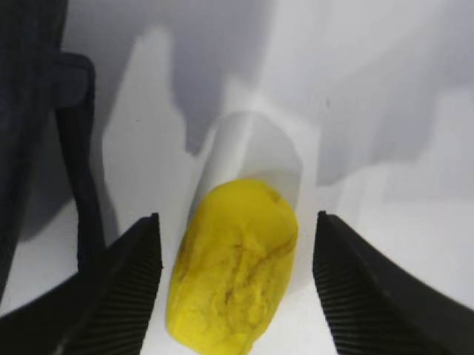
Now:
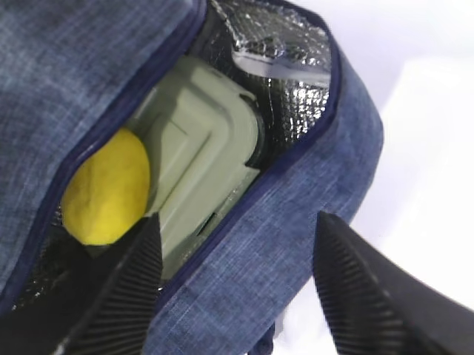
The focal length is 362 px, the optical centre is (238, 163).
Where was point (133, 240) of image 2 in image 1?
on the gripper
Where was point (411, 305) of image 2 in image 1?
on the gripper
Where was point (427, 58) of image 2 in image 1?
out of view
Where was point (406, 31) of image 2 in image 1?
out of view
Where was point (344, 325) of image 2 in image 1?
on the gripper
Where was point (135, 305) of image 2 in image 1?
on the gripper
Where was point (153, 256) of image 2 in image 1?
on the gripper
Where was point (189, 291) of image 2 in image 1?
out of view
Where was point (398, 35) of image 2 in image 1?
out of view
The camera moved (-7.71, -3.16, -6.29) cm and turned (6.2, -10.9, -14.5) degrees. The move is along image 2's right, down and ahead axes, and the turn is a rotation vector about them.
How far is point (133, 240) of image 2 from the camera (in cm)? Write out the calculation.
Match in image 1: it moves with the camera, so can't triangulate
Depth: about 9.7 cm
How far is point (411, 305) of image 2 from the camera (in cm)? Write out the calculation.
Match in image 1: it moves with the camera, so can't triangulate
Depth: about 7.0 cm
